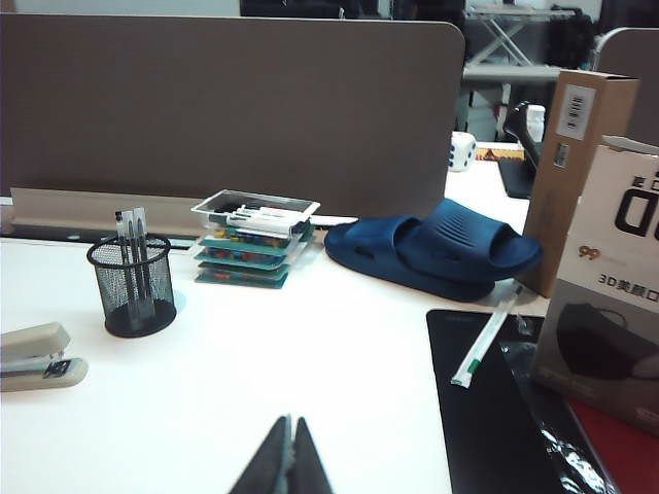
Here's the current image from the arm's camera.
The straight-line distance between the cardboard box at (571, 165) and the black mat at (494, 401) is 32 centimeters.
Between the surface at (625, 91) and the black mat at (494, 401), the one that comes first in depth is the black mat at (494, 401).
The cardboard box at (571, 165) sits 59 centimeters from the camera.
